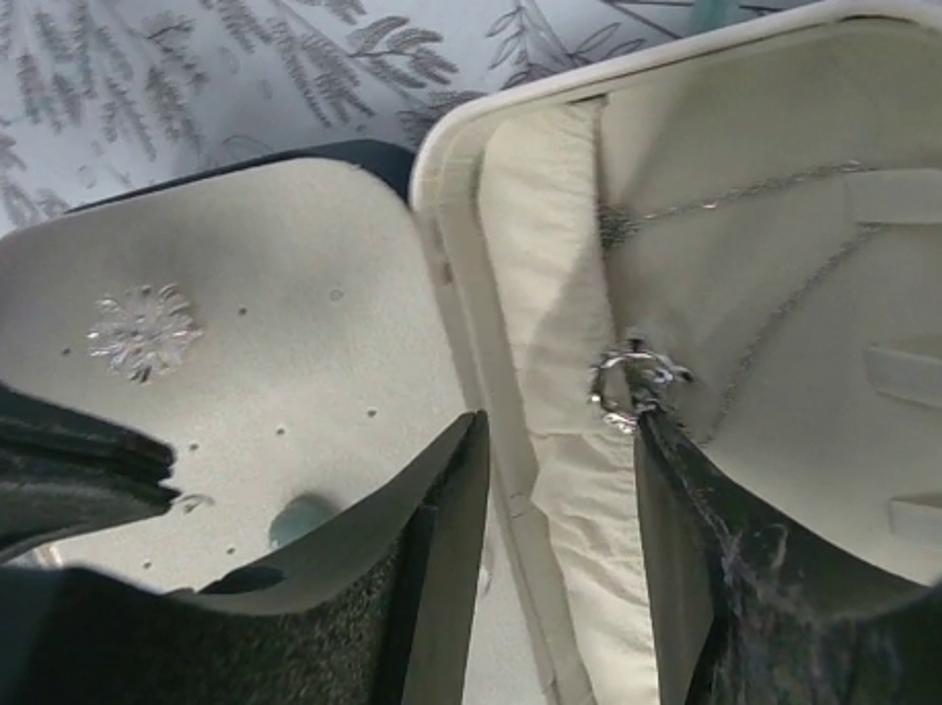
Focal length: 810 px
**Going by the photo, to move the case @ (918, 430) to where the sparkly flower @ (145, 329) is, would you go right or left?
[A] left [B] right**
A

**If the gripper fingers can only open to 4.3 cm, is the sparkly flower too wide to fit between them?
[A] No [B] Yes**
A

